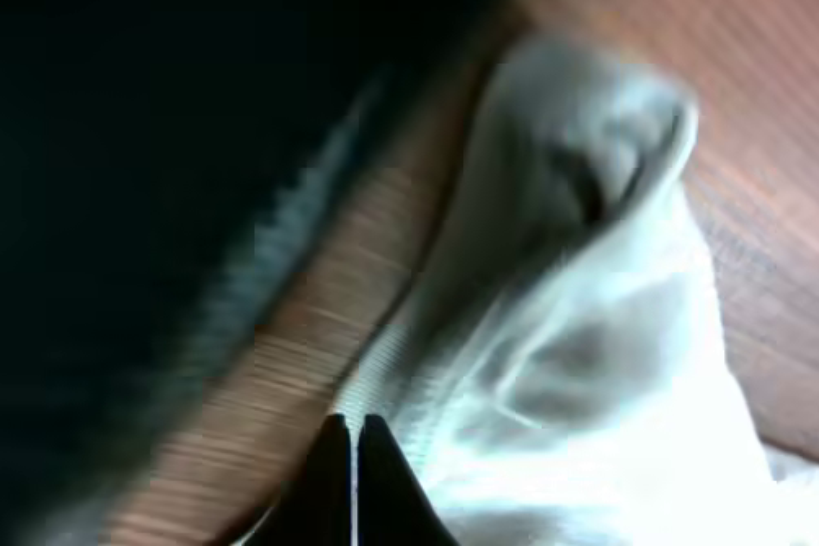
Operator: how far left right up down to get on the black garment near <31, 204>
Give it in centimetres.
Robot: Left 5.1 centimetres and up 4.2 centimetres.
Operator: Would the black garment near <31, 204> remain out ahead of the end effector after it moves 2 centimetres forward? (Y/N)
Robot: N.
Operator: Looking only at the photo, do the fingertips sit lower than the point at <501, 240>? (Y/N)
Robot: Y.
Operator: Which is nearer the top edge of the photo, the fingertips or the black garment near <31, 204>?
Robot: The black garment near <31, 204>.
